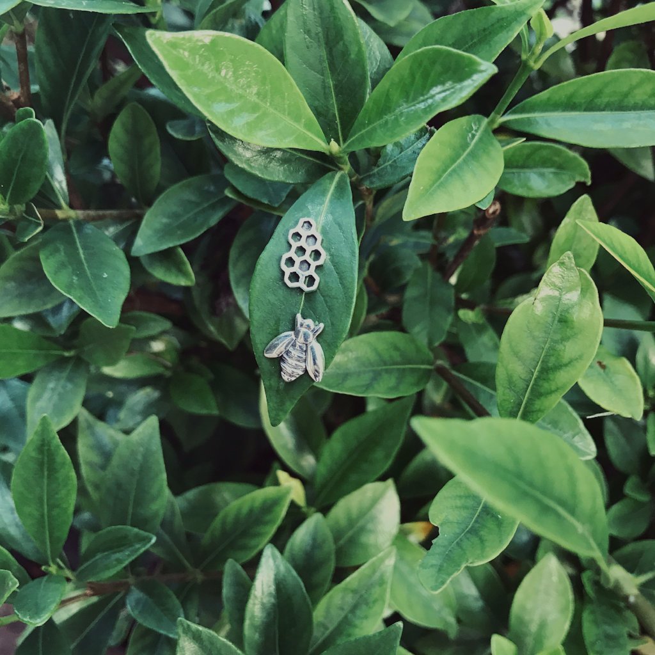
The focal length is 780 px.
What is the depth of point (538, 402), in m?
0.119
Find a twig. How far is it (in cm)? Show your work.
Pixel: (473, 238)
Edge pixels: (444, 278), (498, 202)
Size in pixels = sqrt((498 - 444)^2 + (278 - 202)^2) = 93 px
Physical size: about 1.8 cm
Distance from the camera = focal length * physical size / size in pixels = 780 * 1.8 / 93 = 15.1 cm
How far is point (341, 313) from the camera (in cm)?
11.8
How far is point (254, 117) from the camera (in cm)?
11.1
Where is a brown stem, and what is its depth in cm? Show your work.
Pixel: (91, 214)
Edge pixels: (39, 214), (144, 213)
Size in pixels = sqrt((144 - 39)^2 + (214 - 213)^2) = 105 px
Physical size: about 2.0 cm
Distance from the camera = focal length * physical size / size in pixels = 780 * 2.0 / 105 = 14.9 cm
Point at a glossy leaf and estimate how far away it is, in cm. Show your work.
Pixel: (295, 300)
Edge pixels: (271, 422), (338, 173)
Size in pixels = sqrt((338 - 271)^2 + (422 - 173)^2) = 258 px
Physical size: about 4.0 cm
Distance from the camera = focal length * physical size / size in pixels = 780 * 4.0 / 258 = 12.1 cm
